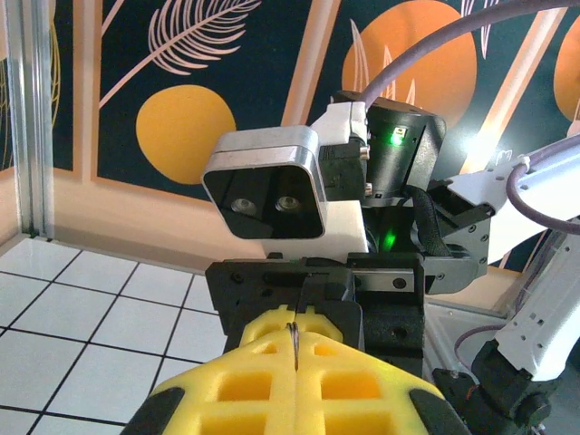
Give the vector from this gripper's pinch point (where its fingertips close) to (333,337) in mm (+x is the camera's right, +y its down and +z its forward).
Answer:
(15, 8, 36)

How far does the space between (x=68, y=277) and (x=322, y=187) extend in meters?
0.570

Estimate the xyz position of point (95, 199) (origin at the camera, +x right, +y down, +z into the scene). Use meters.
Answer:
(-0.368, -0.038, 0.681)

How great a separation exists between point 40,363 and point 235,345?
1.390 ft

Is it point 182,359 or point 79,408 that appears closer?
point 79,408

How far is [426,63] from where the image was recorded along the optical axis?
23.29 inches

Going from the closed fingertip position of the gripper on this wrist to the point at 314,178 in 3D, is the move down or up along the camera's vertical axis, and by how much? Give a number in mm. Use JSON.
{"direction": "up", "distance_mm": 49}

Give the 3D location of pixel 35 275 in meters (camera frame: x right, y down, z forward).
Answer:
(-0.392, 0.086, 0.552)

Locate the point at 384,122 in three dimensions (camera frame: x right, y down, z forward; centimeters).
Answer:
(5.4, -5.4, 19.9)

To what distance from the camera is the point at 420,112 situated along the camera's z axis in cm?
20.7

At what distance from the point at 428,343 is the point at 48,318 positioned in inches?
24.45

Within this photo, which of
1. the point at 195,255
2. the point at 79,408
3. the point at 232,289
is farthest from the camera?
the point at 195,255

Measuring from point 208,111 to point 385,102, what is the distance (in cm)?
46.2

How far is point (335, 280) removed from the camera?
5.87 inches

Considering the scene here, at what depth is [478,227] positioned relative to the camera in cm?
25.3

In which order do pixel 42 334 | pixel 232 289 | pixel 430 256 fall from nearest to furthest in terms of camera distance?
pixel 232 289 < pixel 430 256 < pixel 42 334

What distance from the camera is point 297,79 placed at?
0.599 meters

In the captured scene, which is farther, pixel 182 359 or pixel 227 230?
pixel 227 230

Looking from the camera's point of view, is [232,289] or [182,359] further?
[182,359]

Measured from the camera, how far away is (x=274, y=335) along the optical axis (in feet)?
0.285

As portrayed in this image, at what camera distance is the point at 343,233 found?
0.536ft

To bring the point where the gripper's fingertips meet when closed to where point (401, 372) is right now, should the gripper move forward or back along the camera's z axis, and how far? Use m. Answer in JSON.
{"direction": "back", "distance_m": 0.023}

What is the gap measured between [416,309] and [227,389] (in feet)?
0.380

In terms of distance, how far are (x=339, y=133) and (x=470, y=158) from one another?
62.4 cm

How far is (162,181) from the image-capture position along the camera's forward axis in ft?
2.199

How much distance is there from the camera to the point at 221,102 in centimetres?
61.2

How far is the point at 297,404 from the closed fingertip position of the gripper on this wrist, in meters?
0.034
